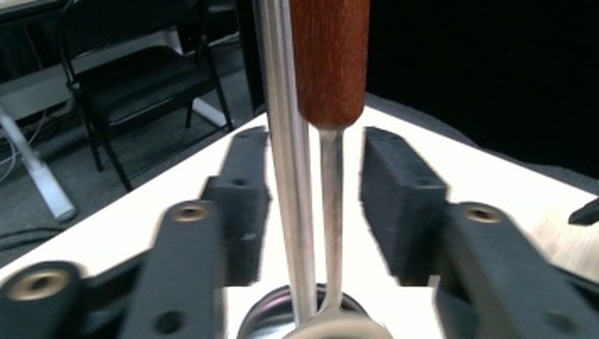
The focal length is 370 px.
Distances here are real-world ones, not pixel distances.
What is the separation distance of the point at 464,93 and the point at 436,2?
0.868ft

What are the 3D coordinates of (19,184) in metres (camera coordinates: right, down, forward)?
(-1.113, 0.060, 1.419)

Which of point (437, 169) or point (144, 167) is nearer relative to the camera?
point (437, 169)

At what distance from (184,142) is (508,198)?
1357 mm

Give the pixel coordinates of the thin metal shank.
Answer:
(331, 201)

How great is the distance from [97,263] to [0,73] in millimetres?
1585

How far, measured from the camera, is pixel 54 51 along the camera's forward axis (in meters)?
1.44

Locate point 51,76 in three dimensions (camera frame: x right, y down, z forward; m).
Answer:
(-0.934, -0.350, 1.336)

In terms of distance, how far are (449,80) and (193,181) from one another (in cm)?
85.4

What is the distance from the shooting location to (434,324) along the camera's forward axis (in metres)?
0.34

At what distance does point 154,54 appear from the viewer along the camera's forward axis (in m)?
1.28

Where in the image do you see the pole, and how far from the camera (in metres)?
(280, 108), 0.157 metres

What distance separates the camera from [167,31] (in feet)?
5.02

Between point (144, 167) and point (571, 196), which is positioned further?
point (144, 167)

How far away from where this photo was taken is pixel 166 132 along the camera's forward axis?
163.7cm

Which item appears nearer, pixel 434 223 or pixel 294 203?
pixel 434 223

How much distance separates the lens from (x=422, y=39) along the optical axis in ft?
3.49

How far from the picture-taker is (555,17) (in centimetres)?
80.5

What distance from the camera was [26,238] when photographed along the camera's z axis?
1.22 m
